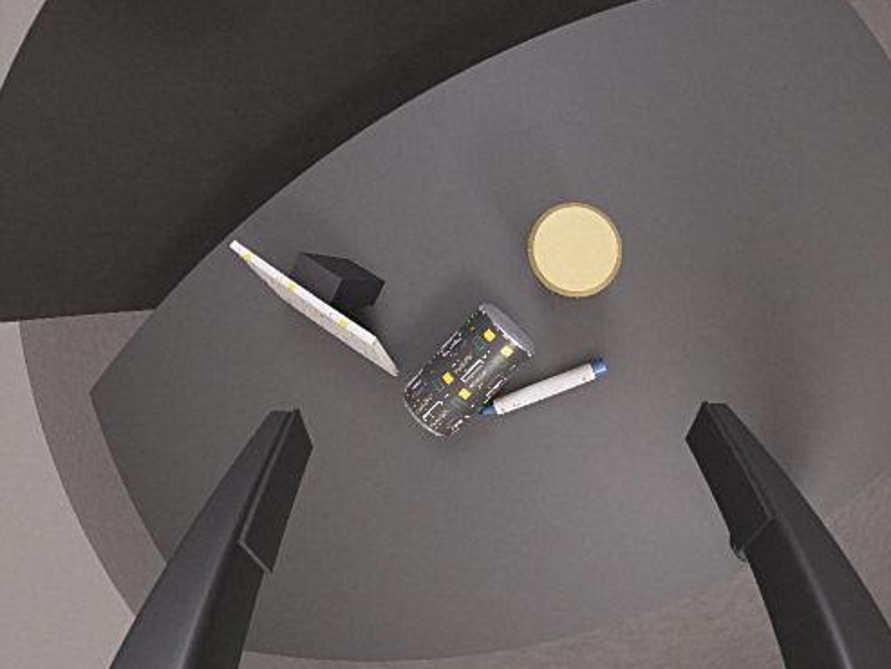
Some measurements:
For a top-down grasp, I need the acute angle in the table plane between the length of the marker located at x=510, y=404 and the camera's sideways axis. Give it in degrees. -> 24 deg
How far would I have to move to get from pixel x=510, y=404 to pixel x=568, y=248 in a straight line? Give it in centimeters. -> 18cm
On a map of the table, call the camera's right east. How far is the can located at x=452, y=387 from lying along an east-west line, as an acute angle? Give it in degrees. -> 47 deg
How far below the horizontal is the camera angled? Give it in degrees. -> 74 deg
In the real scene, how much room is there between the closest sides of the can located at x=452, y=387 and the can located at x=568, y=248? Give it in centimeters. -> 5cm
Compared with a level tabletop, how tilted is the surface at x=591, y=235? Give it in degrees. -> 0 deg
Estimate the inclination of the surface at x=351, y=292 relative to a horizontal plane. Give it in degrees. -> 90 deg
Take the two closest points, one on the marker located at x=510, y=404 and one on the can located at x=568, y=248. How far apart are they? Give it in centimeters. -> 7cm
